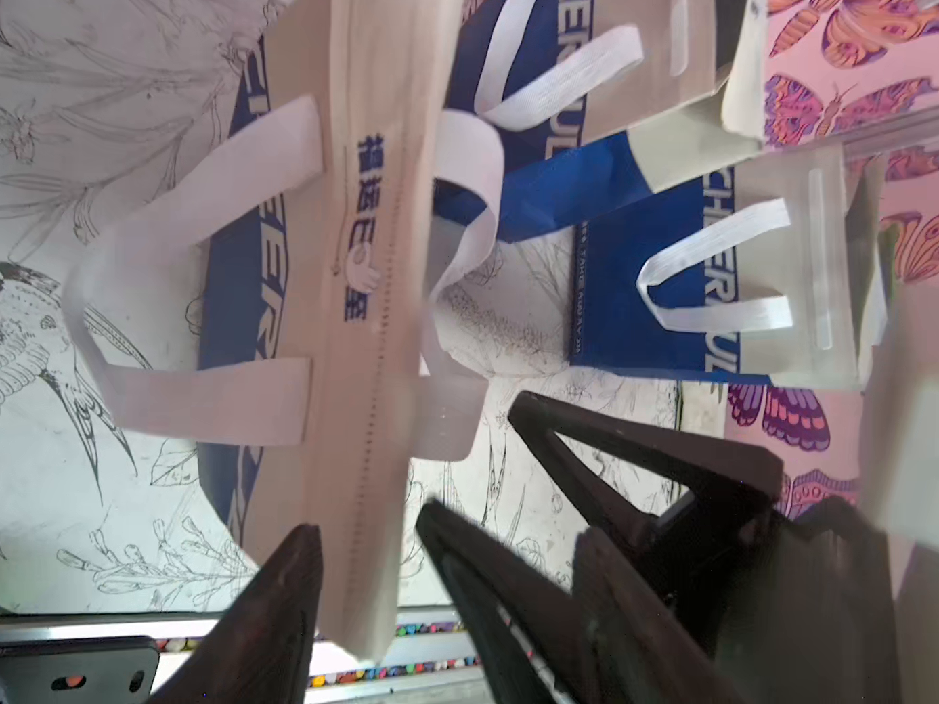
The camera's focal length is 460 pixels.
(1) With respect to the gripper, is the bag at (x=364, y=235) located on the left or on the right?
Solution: left
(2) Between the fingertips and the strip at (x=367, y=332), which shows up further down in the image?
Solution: the fingertips
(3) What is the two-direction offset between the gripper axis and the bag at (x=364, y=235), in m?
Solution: left 0.03m, then up 0.04m
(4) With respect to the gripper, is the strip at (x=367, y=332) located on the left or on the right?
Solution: left
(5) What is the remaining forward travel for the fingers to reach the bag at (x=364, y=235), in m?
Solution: about 0.07m
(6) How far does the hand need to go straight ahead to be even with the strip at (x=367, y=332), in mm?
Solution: about 53mm
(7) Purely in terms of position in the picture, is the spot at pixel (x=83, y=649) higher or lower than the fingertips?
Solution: lower
